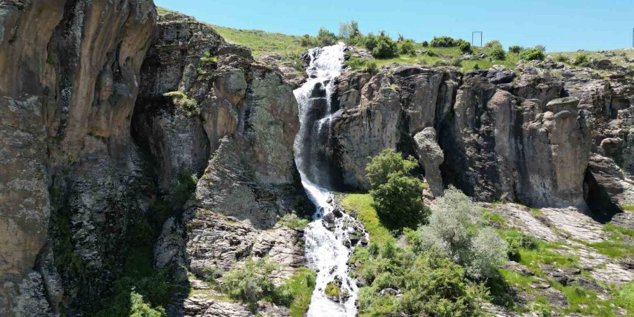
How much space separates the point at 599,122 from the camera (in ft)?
138

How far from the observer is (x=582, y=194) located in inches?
1508

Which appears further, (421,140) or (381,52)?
(381,52)

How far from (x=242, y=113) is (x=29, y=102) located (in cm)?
1591

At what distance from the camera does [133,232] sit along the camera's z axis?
2875 cm

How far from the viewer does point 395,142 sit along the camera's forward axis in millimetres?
42012

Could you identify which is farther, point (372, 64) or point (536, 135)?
point (372, 64)

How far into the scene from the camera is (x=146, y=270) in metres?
26.8

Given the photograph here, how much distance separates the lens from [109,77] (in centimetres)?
2828

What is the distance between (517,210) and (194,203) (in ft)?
87.9

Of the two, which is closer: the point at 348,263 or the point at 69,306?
the point at 69,306

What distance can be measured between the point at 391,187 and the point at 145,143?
19.2 m

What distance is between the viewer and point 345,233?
33.2 metres

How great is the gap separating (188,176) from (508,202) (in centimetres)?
2719

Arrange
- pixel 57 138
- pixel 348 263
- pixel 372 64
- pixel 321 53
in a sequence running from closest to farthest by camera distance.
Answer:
pixel 57 138, pixel 348 263, pixel 372 64, pixel 321 53

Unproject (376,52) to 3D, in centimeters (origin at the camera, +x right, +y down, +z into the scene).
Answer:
(795, -1409, 5849)

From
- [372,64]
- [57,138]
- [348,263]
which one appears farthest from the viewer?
[372,64]

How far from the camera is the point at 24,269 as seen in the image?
66.8 feet

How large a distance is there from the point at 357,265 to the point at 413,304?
6413mm

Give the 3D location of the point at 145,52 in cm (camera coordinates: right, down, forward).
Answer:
(-1310, -808, 3373)

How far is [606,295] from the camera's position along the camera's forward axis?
27.9 m

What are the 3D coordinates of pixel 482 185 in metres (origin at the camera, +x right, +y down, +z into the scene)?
(14.94, 2.47, 39.80)

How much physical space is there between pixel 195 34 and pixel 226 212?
15617 mm
